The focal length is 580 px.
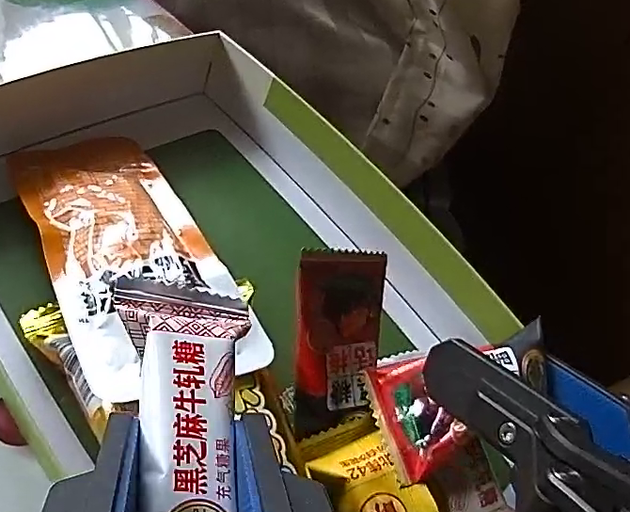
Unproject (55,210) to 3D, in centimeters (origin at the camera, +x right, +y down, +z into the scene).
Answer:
(-8.5, -1.6, 17.7)

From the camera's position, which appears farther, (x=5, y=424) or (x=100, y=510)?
(x=5, y=424)

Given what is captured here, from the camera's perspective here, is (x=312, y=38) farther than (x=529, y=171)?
No

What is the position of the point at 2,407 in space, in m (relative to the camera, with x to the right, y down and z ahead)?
(-0.090, 0.045, 0.147)

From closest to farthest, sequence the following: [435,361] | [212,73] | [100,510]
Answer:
[100,510] → [435,361] → [212,73]

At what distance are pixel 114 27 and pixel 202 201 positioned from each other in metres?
0.137

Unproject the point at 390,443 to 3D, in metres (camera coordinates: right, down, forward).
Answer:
(0.024, 0.054, 0.163)

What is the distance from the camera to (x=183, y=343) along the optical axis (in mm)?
121

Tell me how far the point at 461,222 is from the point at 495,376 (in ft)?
2.536

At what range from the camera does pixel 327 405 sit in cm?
16.9

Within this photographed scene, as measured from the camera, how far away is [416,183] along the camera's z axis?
70.7cm

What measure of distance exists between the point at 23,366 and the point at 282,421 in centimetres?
8.0

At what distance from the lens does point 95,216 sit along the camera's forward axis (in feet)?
0.586

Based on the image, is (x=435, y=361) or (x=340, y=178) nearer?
(x=435, y=361)

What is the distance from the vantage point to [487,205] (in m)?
0.874

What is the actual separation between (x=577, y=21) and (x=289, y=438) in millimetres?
747

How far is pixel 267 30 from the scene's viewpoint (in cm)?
52.7

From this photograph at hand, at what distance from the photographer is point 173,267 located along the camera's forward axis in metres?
0.172

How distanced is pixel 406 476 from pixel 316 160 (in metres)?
0.129

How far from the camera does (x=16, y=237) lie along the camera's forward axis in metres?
0.181

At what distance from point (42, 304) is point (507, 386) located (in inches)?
5.59

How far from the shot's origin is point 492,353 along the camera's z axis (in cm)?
16.5

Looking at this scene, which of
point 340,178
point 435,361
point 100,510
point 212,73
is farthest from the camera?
point 212,73
